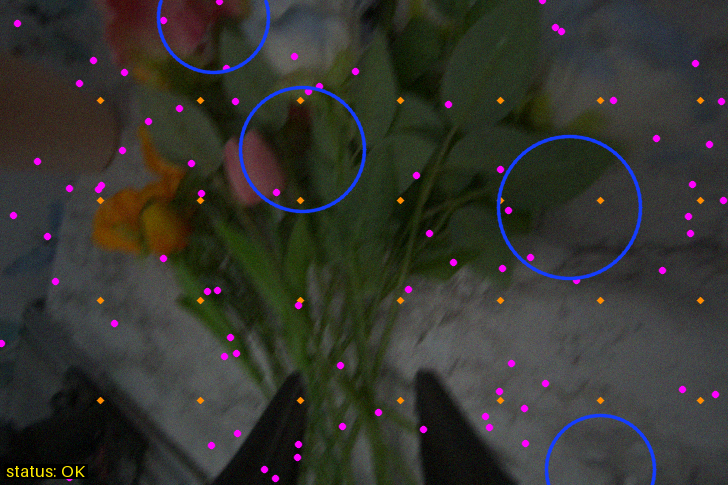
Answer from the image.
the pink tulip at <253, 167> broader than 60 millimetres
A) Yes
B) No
B
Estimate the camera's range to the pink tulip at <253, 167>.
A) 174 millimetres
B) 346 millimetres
A
